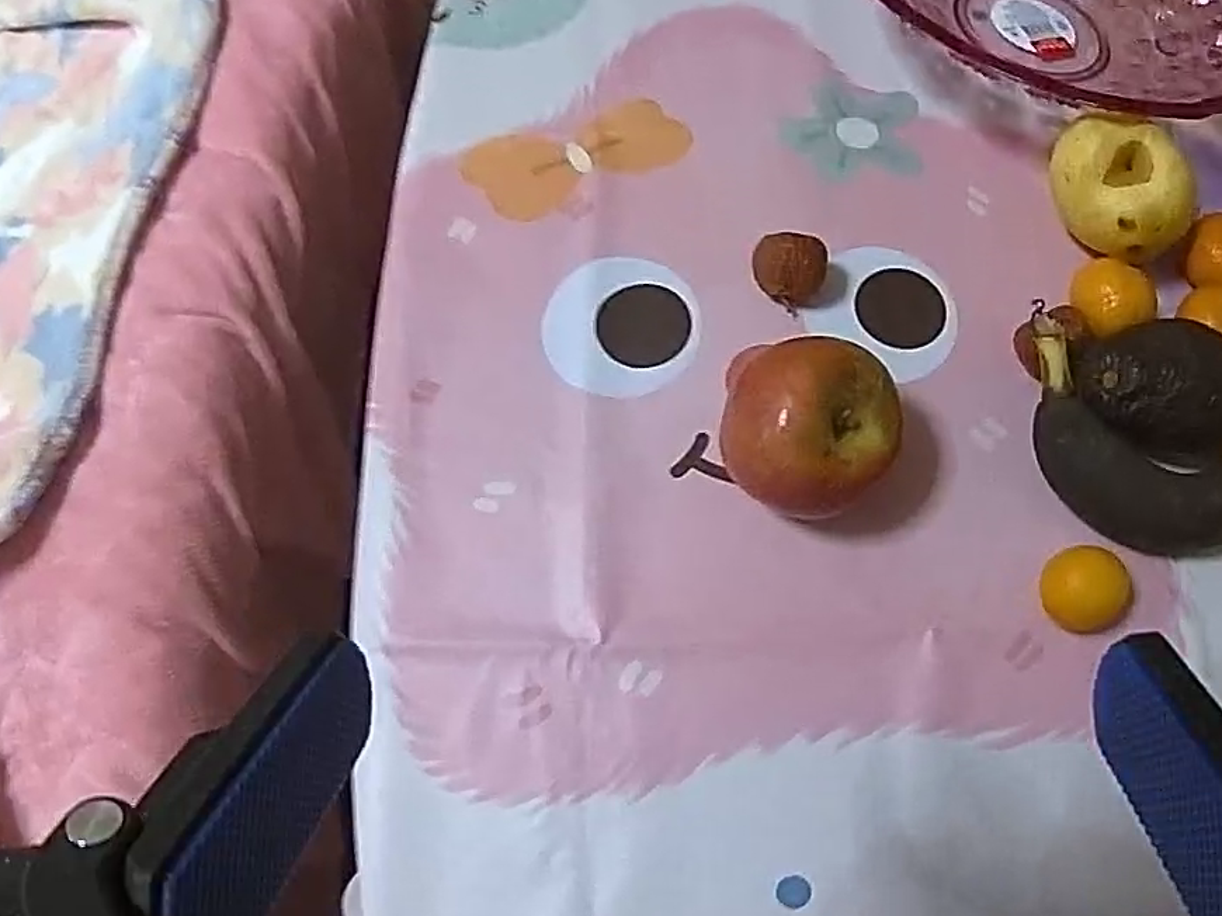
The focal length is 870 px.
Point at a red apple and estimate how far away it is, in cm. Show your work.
Pixel: (809, 423)
Endpoints: (810, 336), (810, 519)
Span in pixels = 519 - 336 = 183 px
Physical span ≈ 6.3 cm
Distance = focal length * physical span / span in pixels = 870 * 6.3 / 183 = 30.0 cm
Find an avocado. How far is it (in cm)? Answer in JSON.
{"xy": [1167, 385], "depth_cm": 30.4}
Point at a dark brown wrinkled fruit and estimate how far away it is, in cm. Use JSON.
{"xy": [785, 264], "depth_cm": 35.7}
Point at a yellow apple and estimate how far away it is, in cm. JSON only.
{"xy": [1121, 181], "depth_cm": 35.2}
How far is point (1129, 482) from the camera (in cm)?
30.9
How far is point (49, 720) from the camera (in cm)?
39.0
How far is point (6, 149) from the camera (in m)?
0.57
